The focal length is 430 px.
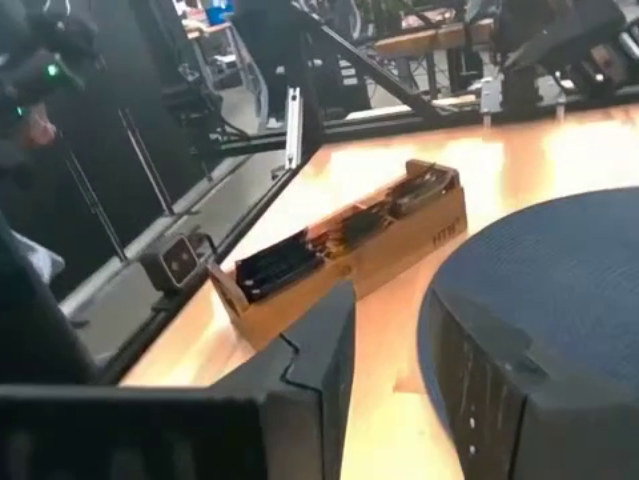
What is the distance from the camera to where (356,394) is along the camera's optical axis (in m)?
0.298

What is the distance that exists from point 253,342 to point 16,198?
2.137 metres

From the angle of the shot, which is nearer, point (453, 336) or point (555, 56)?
point (453, 336)

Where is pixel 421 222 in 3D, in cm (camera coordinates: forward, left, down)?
(39.6, -9.5, -1.7)

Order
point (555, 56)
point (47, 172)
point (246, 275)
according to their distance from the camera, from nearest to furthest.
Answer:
1. point (555, 56)
2. point (246, 275)
3. point (47, 172)

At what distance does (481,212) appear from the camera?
459mm

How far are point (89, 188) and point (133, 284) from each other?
0.595 m

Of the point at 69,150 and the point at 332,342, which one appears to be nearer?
the point at 332,342

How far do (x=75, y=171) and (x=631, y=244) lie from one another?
255.0cm

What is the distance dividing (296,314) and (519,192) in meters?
0.296

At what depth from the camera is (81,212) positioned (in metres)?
2.359

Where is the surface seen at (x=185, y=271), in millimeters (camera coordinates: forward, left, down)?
(468, 140, 33)

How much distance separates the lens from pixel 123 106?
8.955 feet

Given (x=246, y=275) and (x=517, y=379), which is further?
(x=246, y=275)

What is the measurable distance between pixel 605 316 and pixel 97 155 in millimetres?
2686

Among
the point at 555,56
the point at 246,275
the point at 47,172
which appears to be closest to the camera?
the point at 555,56

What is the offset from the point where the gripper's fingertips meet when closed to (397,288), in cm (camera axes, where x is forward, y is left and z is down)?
(27.8, -5.2, 2.5)

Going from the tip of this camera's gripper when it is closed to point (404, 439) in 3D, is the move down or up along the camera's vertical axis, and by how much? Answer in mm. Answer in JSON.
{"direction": "down", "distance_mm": 102}

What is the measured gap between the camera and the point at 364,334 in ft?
1.137

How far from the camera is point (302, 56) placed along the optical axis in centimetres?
73.2

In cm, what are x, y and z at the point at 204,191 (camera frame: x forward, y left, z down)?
(318.8, 81.9, -35.0)

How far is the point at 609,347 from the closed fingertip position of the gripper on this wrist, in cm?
24.1

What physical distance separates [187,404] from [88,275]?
262.0 centimetres

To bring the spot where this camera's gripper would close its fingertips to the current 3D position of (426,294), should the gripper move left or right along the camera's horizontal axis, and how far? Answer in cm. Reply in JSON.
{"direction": "right", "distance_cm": 7.3}

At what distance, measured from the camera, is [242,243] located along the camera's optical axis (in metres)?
0.546

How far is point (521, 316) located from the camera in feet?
1.031

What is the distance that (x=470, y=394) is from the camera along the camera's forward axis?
77mm
